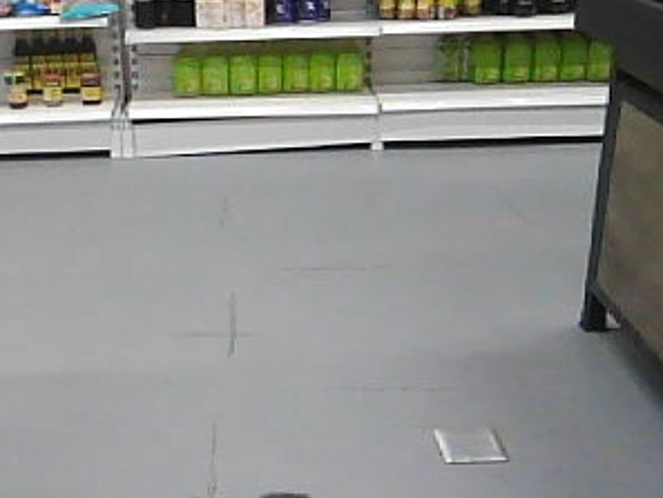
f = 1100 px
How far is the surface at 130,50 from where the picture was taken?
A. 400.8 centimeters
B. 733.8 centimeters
A
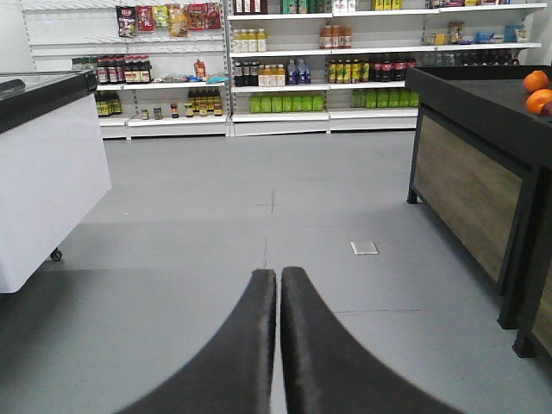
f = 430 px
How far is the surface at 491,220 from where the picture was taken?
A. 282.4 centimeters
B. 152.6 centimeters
B
